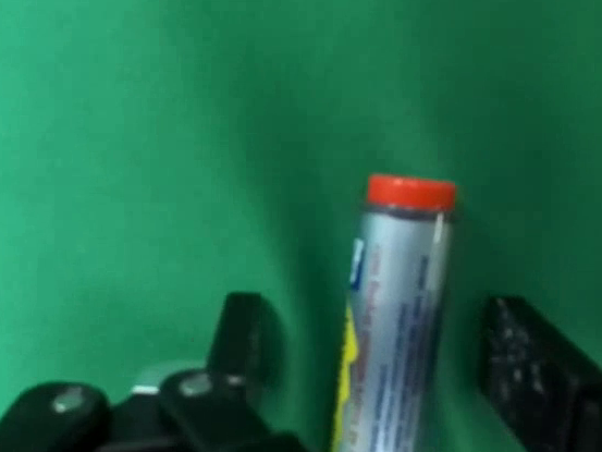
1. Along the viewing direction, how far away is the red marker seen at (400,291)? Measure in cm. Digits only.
15.7
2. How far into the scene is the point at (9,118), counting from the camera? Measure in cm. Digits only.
15.6
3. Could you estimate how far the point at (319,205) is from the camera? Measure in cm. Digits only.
16.6
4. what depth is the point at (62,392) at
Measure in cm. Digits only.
11.5
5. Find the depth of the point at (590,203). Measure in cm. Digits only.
17.2
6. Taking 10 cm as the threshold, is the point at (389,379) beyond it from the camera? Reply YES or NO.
YES
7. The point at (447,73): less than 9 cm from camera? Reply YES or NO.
NO
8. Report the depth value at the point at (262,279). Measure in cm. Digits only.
16.6
